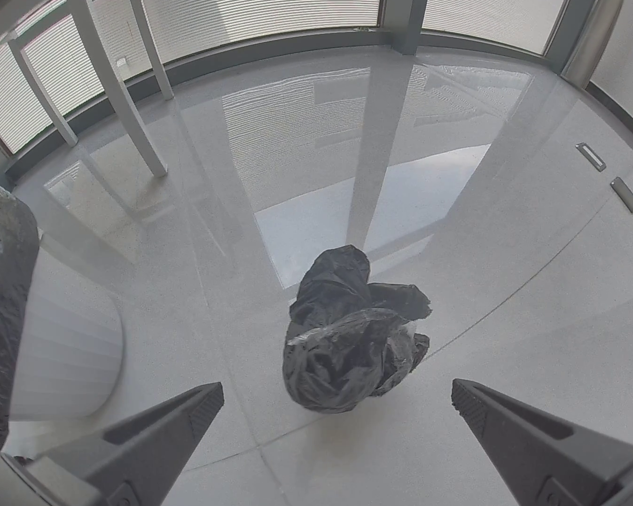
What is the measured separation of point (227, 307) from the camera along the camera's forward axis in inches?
11.14

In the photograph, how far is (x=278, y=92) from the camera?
54.7 cm

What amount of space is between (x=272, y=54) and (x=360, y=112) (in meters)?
0.422

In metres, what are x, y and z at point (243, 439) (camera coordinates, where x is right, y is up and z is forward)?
(-0.080, -0.192, 0.209)

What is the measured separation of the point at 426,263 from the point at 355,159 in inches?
8.60

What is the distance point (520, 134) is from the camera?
0.480 metres

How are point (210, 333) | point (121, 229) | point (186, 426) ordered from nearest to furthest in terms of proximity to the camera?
point (186, 426), point (210, 333), point (121, 229)

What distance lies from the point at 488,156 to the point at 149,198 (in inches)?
26.10

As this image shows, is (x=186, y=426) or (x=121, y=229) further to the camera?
(x=121, y=229)

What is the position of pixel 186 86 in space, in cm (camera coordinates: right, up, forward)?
(-39.5, 49.9, 60.3)

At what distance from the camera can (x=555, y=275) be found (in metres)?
0.283

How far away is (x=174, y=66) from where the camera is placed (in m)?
0.557

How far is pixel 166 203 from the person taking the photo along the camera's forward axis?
375 millimetres

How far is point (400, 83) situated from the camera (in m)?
0.578

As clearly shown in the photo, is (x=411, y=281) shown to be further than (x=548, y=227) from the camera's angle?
No

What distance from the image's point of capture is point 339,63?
2.133 ft

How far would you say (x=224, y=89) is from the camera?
578 mm

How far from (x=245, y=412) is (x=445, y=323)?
24.9cm

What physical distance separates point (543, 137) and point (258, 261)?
2.665 ft

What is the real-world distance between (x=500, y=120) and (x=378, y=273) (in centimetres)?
60.9

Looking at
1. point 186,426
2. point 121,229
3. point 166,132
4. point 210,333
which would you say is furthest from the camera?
point 166,132

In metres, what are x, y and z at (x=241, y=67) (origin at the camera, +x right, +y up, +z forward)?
(-0.238, 0.573, 0.639)

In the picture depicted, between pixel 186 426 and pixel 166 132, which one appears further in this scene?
pixel 166 132
